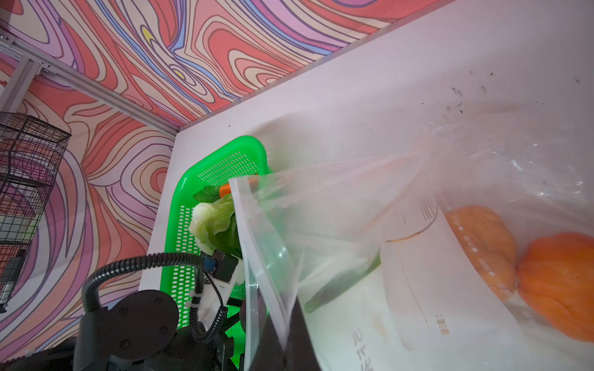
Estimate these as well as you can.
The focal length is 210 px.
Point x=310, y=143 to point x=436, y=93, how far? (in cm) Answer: 21.0
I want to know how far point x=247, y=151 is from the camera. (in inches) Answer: 15.3
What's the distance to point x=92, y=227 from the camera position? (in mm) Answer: 609
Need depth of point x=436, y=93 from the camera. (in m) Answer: 0.304
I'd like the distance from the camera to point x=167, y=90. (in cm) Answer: 64.2
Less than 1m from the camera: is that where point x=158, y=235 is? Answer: Yes.
